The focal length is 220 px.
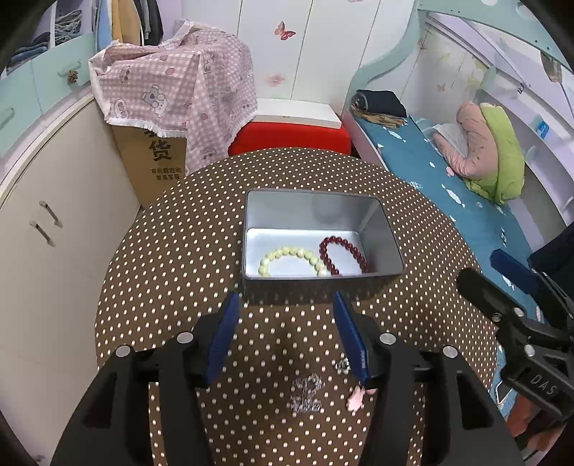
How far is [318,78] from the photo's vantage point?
119.6cm

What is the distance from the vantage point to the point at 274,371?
18.6 cm

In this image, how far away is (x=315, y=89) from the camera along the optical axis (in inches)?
49.98

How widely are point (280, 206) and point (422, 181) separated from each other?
3.230ft

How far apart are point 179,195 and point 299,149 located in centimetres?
22.7

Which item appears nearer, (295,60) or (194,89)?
(194,89)

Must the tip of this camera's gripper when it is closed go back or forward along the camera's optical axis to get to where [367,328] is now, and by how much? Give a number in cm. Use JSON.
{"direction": "back", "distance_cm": 4.4}

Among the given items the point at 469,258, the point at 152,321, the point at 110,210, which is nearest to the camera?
the point at 152,321

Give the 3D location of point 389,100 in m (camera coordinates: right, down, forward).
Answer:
(0.651, -0.910, 1.121)

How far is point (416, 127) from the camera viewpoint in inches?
52.85

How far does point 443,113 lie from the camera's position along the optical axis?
1296 millimetres

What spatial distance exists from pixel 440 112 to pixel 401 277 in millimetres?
1892

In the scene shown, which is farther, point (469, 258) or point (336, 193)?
point (469, 258)

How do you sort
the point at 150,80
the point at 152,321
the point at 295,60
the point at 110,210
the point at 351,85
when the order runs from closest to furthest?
the point at 152,321 → the point at 150,80 → the point at 110,210 → the point at 295,60 → the point at 351,85

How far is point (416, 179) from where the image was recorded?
2.998 feet

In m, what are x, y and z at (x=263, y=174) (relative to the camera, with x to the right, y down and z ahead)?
(-0.039, -0.103, 0.334)

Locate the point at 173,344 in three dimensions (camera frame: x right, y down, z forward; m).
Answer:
(-0.043, 0.039, 0.068)

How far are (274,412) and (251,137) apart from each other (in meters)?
1.25

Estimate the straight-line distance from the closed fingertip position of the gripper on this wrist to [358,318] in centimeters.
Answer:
4.9

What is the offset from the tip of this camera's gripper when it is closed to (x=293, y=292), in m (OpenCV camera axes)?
(0.005, 0.011, 0.064)

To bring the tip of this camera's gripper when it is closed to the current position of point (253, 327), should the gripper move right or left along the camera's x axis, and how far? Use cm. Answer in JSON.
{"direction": "left", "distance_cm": 3.5}

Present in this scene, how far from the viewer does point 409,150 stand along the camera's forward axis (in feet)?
3.55

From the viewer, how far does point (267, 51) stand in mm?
1006

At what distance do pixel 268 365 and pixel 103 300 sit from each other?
0.21 metres

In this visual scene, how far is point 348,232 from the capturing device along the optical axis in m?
0.29

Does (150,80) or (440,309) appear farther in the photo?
(150,80)

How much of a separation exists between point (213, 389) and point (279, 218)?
19.7 centimetres
